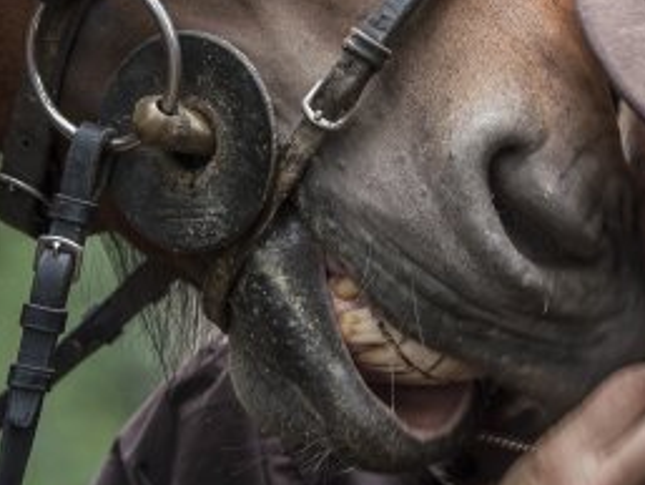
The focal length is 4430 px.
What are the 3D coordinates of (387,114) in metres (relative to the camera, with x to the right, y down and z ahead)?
(0.07, -0.13, 4.45)

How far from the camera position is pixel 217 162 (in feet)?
14.7

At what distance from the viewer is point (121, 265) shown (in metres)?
5.35

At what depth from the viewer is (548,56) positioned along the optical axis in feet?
14.7

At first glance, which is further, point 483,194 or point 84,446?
point 84,446

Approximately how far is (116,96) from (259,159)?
25 cm

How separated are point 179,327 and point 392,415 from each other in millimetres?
834

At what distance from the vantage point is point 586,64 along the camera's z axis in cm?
452

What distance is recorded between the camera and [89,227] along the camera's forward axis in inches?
186

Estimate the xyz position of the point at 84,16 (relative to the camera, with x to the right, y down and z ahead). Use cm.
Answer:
(-25, -24, 472)

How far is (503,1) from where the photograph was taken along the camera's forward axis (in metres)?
4.54

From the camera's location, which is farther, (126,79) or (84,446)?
(84,446)

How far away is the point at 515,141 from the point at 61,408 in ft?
127

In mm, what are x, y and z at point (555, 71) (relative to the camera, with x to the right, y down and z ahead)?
(235, -172, 4458)

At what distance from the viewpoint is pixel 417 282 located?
14.3 feet

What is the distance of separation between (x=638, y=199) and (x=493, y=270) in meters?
0.35

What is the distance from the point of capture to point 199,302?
4985mm

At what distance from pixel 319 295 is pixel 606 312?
29 centimetres

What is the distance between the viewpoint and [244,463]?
15.7 ft

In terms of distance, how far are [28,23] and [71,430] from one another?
37565 millimetres
